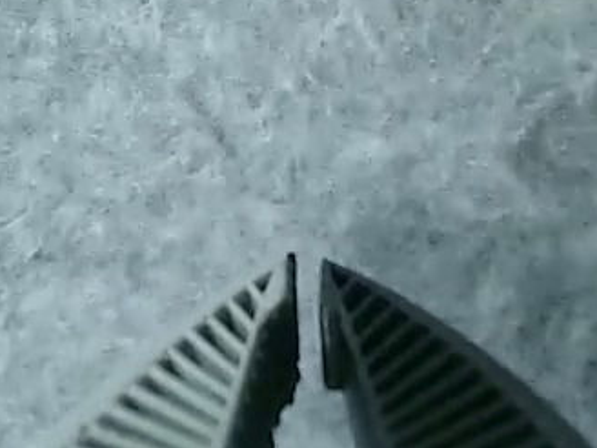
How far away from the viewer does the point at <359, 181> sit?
17.0 cm.
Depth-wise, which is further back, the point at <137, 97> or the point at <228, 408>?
The point at <137, 97>.
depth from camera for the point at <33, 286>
18.0 cm.
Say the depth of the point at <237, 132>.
17.9 cm.
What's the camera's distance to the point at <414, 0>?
17.8 cm.
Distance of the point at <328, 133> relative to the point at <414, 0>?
3.6 cm.
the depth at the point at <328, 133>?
17.4 cm.
